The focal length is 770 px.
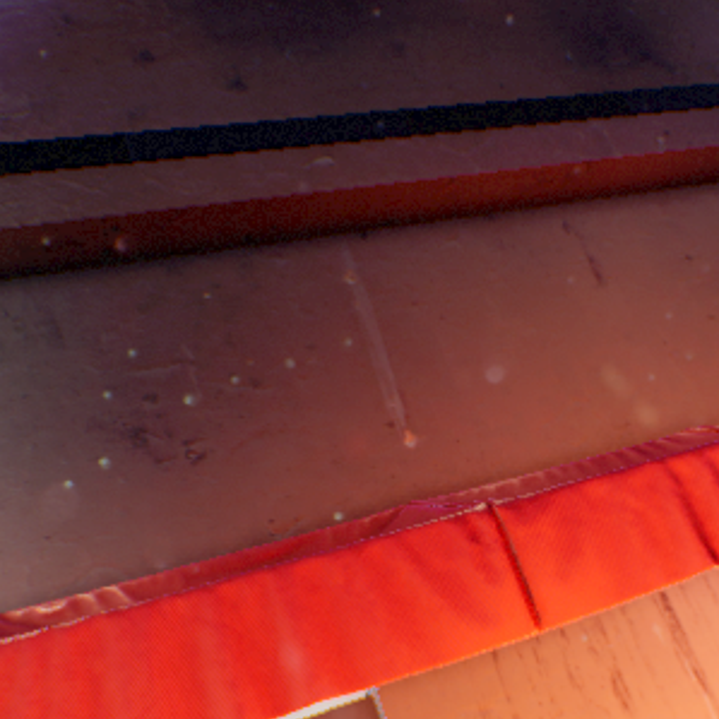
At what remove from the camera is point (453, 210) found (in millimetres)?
4035

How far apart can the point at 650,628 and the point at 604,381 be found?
4.36 ft

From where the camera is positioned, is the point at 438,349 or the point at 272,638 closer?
the point at 272,638

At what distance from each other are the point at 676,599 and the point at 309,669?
177 cm

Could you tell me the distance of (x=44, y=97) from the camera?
3.84 metres

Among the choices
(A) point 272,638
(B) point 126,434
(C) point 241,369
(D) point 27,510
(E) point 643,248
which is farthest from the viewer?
(E) point 643,248

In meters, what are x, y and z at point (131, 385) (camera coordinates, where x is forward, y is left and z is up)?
(3.40, 0.91, -0.14)

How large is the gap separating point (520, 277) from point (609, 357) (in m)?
0.60

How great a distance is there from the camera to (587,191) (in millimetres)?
4195

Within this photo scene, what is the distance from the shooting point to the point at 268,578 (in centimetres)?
170

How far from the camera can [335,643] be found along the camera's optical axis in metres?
1.63

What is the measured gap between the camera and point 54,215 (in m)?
3.49

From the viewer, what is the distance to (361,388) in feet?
11.4

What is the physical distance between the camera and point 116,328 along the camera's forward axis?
3.56 meters

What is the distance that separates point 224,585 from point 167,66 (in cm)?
298

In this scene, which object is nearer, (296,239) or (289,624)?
(289,624)

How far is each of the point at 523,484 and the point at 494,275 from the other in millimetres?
1518

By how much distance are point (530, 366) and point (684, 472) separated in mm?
1713

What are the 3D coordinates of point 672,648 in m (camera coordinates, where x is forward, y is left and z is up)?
(2.60, -1.16, -1.07)

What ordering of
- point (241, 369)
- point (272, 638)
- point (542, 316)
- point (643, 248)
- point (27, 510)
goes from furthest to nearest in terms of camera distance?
point (643, 248) > point (542, 316) > point (241, 369) > point (27, 510) > point (272, 638)

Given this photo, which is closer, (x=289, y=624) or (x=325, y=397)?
(x=289, y=624)

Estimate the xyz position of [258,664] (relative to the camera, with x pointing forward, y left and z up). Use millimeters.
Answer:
(1599, 216, -649)

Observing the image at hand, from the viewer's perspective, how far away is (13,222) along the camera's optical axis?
3.45 metres
